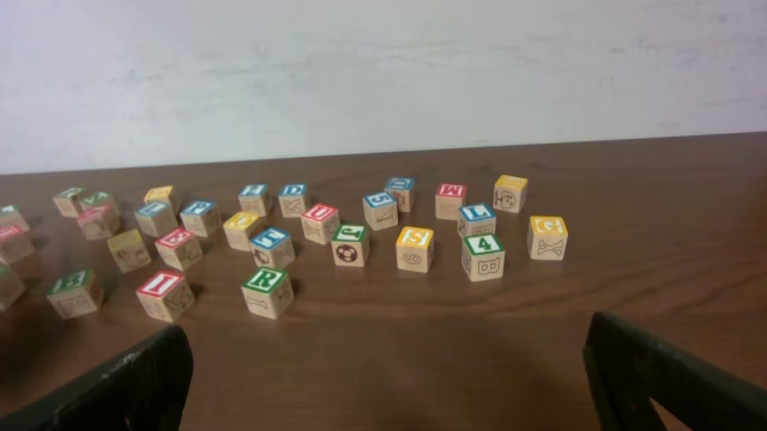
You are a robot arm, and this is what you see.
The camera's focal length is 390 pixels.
Operator: Edge to edge, how wide is the block at 267,289?
Robot: 0.04 metres
